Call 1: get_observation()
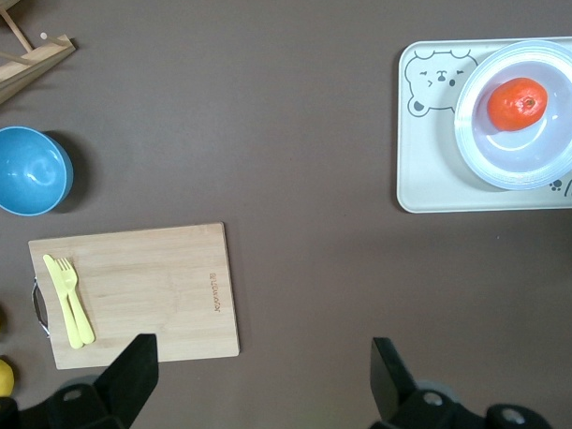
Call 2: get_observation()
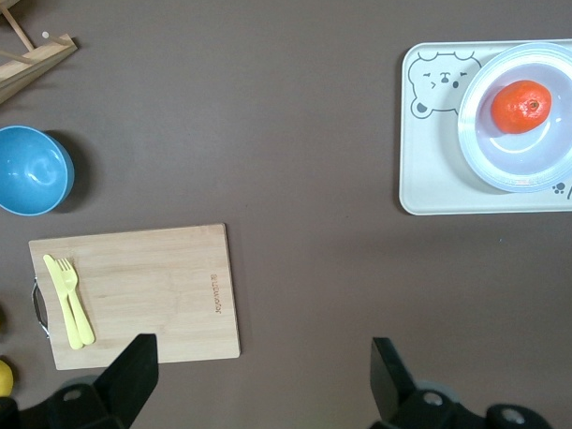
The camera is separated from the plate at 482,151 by 0.584 meters.
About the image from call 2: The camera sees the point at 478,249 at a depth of 0.610 meters.
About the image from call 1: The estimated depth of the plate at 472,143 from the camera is 0.584 meters.
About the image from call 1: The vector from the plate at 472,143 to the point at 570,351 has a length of 0.419 meters.
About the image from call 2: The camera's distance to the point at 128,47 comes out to 0.567 meters.
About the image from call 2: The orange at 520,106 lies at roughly 0.525 meters from the camera.
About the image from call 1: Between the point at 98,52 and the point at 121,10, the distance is 0.074 meters.
